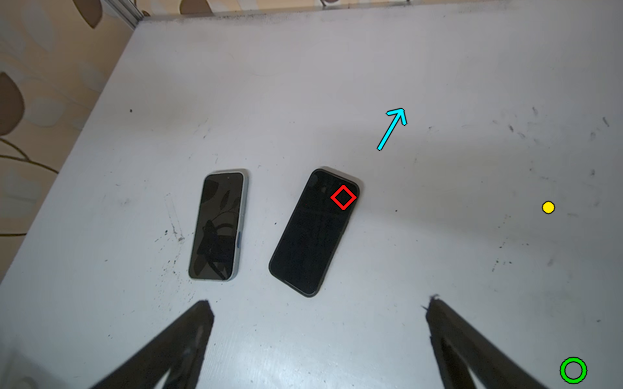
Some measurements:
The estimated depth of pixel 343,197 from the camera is 29.8 centimetres.
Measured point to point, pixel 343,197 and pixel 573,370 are 27.3 centimetres apart.
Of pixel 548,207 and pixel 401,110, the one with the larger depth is pixel 401,110.
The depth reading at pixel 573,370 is 20.7 centimetres.
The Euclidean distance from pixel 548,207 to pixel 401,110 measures 20.6 centimetres.
